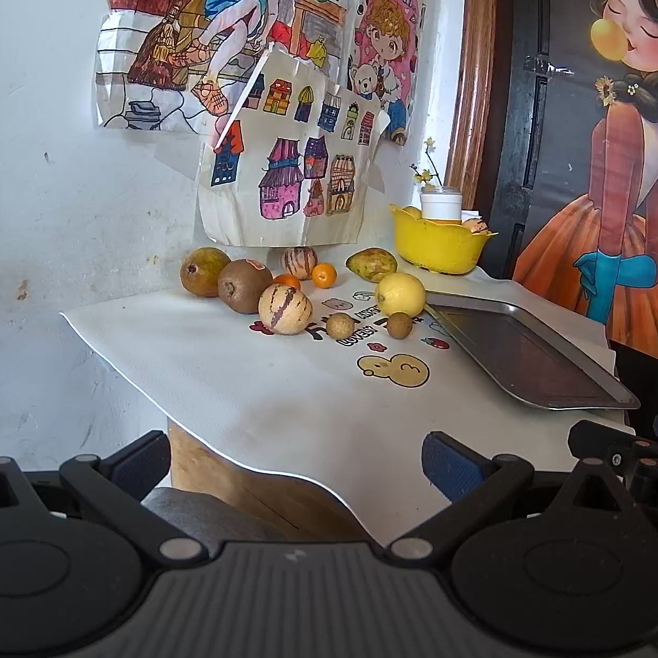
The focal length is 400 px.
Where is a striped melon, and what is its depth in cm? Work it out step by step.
Location: (285, 308)
Opposite edges: (259, 300), (309, 319)
Span in the image = √((309 - 259)² + (319 - 300)²) = 53 px
True span ≈ 4.8 cm
Distance = focal length · true span / span in the image = 400 · 4.8 / 53 = 36.2 cm
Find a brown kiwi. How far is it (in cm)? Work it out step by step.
Location: (243, 285)
Opposite edges: (230, 307), (255, 261)
Span in the image = √((255 - 230)² + (307 - 261)²) = 52 px
True span ≈ 5.2 cm
Distance = focal length · true span / span in the image = 400 · 5.2 / 52 = 40.0 cm
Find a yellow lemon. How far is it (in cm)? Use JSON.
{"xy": [401, 294], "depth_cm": 42.3}
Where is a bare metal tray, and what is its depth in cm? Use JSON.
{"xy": [531, 352], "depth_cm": 41.8}
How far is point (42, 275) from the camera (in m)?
0.31
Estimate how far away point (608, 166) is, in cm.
69.3
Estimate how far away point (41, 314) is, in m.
0.32
